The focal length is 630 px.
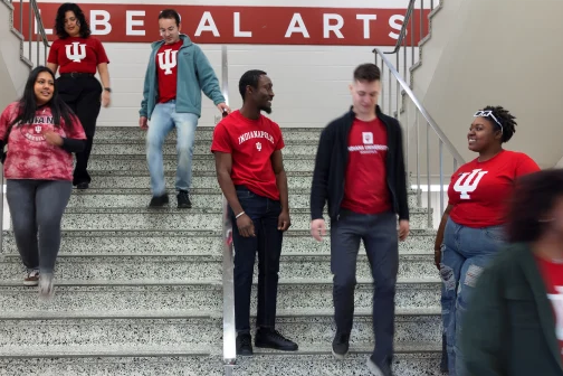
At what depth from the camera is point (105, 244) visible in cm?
370

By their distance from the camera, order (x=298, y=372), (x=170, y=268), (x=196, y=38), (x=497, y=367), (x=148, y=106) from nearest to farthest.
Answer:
1. (x=497, y=367)
2. (x=298, y=372)
3. (x=170, y=268)
4. (x=148, y=106)
5. (x=196, y=38)

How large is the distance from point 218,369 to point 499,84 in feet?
10.5

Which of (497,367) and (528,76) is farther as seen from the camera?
(528,76)

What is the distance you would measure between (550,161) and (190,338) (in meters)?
3.92

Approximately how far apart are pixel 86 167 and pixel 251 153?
1819 mm

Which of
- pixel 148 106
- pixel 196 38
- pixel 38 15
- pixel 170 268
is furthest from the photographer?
pixel 196 38

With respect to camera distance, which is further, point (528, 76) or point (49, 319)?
point (528, 76)

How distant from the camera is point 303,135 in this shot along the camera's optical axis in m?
5.24

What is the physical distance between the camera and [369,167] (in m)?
2.66

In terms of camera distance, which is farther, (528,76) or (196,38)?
(196,38)

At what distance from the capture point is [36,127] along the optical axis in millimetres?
3027

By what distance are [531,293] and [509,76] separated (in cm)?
383

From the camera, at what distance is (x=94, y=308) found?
3.24 m

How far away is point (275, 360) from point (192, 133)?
1.65 metres

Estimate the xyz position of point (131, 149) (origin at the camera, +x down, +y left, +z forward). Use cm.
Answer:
(-30, 115, 475)

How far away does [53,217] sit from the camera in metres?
2.94

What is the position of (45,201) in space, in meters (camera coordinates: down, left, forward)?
(0.07, 1.13, 2.94)

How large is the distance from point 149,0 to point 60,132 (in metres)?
3.95

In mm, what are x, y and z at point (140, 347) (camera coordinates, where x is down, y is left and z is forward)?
(777, 690, 3010)

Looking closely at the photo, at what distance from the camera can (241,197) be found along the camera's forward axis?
290 cm

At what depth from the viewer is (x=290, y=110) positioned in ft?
22.2

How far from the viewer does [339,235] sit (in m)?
2.65
